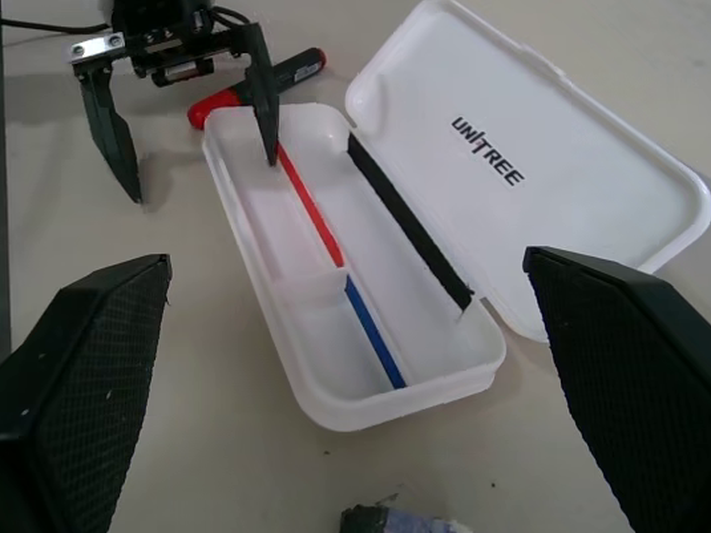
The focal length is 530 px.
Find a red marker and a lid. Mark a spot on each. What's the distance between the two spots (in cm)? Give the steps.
Red marker: at (297, 69), depth ~ 37.2 cm
Lid: at (504, 157), depth ~ 23.9 cm
Difference in the image plane ~ 12.5 cm
Depth difference = 37.2 - 23.9 = 13.3 cm
Straight-line distance = sqrt(difference in the image plane**2 + depth difference**2) = sqrt(12.5**2 + 13.3**2) = 18.3 cm
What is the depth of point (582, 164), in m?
0.209
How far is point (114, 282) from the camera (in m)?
0.078
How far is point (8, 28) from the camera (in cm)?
43.6
